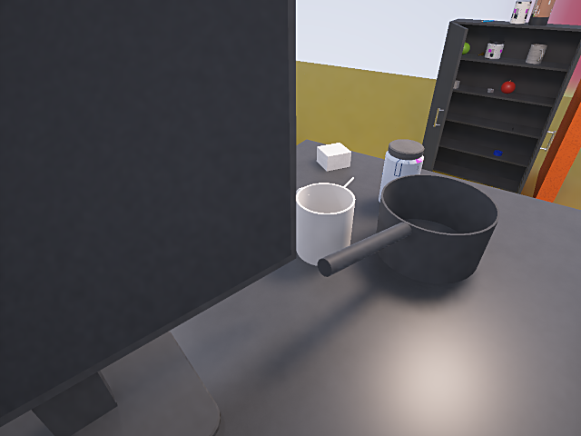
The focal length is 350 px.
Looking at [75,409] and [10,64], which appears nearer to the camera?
[10,64]

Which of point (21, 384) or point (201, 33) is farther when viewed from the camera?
point (21, 384)

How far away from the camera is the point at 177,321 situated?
0.358 meters

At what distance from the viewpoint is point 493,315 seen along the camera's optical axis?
0.473 metres

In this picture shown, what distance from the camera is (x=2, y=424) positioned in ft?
0.928

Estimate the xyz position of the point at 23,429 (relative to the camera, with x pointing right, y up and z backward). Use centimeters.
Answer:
(-27.1, -21.4, -35.3)

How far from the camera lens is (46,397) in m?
0.298

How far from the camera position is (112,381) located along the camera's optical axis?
0.394m

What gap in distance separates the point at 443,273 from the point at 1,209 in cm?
50.5

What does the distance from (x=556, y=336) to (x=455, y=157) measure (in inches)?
92.27

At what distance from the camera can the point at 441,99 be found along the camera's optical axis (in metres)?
2.098

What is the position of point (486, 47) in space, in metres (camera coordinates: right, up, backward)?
(1.191, 1.036, -2.121)

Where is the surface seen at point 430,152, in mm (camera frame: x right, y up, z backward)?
(911, 427, -2262)

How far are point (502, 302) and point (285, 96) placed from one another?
1.374ft

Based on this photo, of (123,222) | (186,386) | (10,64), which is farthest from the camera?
(186,386)

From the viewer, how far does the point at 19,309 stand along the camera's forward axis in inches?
9.85

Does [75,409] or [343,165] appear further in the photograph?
[343,165]

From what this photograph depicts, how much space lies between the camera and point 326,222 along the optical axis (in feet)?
1.658

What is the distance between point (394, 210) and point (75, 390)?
522 millimetres

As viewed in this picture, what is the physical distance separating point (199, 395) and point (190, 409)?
0.052 ft

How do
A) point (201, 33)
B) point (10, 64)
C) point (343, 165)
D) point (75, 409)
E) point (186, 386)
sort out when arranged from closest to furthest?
1. point (10, 64)
2. point (201, 33)
3. point (75, 409)
4. point (186, 386)
5. point (343, 165)

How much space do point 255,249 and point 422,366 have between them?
0.798 feet

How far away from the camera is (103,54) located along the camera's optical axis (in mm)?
214
